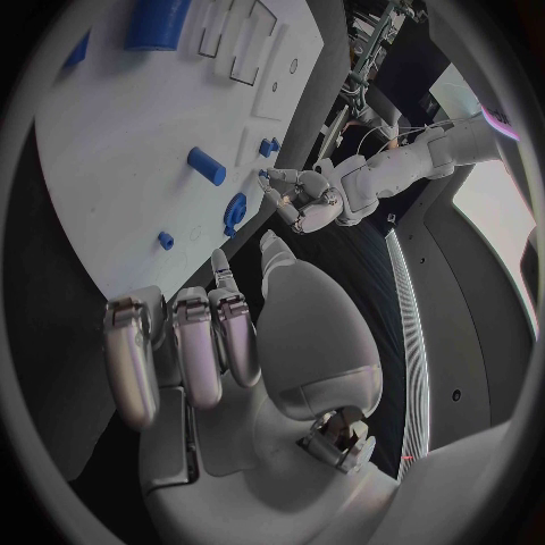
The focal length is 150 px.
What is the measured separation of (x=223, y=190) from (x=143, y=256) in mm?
139

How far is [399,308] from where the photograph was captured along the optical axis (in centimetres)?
144.1

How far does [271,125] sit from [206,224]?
18.0cm

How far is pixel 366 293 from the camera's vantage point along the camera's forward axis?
1.310m

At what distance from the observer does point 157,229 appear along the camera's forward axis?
0.129 metres

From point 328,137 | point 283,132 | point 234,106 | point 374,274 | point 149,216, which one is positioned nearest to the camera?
point 149,216

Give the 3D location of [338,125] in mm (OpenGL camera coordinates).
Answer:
(745, 1235, -1221)

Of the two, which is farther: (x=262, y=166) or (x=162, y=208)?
(x=262, y=166)

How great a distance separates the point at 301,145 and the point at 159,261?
528 millimetres

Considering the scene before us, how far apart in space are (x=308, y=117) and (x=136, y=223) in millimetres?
477

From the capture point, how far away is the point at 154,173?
0.309 ft

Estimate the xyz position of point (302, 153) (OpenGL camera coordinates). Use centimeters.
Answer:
(14.1, 38.6, -54.4)

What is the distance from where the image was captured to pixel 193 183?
145 millimetres

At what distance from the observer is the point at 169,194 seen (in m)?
0.122

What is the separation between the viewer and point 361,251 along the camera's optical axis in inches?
67.27

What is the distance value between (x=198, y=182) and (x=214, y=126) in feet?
0.173

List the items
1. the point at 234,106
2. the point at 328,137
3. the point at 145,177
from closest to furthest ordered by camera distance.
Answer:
the point at 145,177, the point at 234,106, the point at 328,137

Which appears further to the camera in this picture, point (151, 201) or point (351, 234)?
point (351, 234)

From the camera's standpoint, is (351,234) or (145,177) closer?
(145,177)

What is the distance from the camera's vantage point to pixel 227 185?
8.69 inches

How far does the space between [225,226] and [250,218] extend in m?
0.134

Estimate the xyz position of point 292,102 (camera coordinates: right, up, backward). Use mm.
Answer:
(47, 264, -225)

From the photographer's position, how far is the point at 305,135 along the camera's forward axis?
441 millimetres
